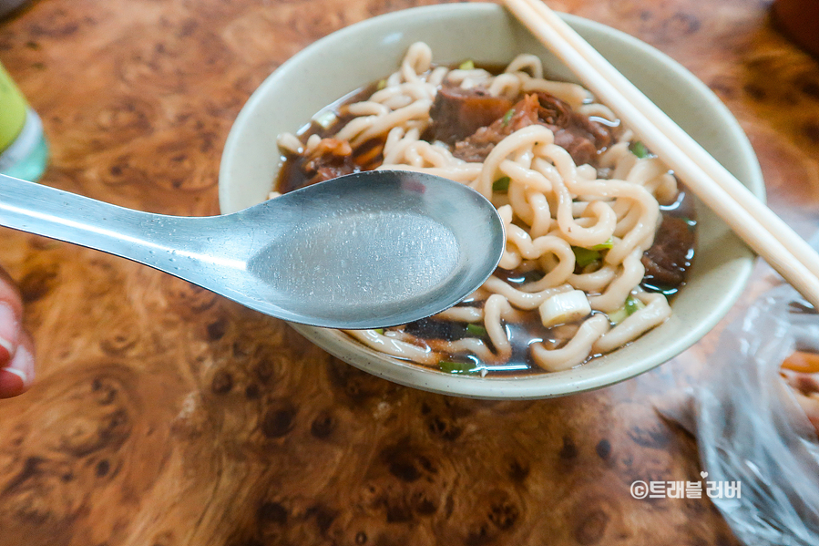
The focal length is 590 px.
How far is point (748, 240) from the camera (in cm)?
15.6
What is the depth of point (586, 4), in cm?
27.7
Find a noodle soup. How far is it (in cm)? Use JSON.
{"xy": [541, 196], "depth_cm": 18.4}
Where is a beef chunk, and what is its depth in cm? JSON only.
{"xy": [548, 117], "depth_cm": 21.0}
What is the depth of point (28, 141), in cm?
21.3
